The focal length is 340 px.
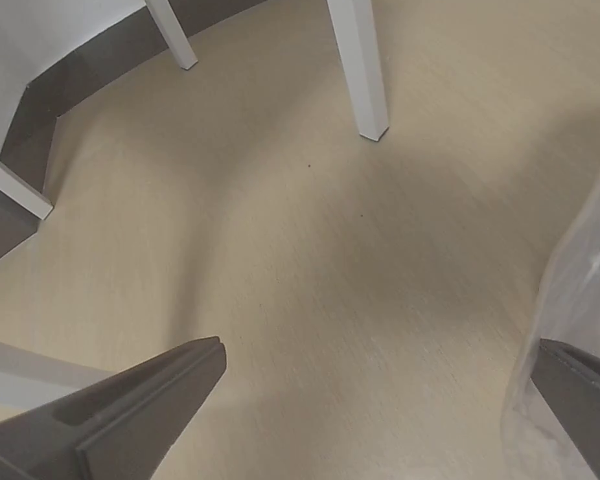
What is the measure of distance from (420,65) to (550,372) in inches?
16.10

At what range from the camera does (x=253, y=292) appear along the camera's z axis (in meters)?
0.32

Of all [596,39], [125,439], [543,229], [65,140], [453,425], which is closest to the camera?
[125,439]

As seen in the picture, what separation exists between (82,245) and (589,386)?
1.637 feet

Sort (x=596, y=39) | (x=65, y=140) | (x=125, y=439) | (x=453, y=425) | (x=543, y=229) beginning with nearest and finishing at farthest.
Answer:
(x=125, y=439)
(x=453, y=425)
(x=543, y=229)
(x=596, y=39)
(x=65, y=140)

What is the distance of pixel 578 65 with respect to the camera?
0.30 meters

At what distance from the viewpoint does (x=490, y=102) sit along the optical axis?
0.32m

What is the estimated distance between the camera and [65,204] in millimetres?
464

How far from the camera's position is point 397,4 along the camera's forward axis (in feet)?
1.47

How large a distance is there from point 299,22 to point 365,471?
1.966 ft

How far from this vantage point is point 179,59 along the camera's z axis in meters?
0.50

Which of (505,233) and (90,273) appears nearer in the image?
(505,233)

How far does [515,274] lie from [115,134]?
572 millimetres

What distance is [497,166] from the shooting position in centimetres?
28.8

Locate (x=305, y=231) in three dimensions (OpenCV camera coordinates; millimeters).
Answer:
(5, -8, 324)

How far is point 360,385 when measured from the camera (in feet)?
0.83

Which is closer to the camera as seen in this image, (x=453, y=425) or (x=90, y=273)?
(x=453, y=425)

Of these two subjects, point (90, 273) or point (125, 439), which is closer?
point (125, 439)

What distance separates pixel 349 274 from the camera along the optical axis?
0.29 metres

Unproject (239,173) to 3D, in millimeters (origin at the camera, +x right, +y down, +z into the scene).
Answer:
(-70, -73, 380)

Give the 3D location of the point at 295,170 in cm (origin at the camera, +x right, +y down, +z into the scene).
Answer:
(-0.6, -7.5, 35.9)

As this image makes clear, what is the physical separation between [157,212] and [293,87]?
23.3 centimetres

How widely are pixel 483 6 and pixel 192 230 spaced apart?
21.08 inches
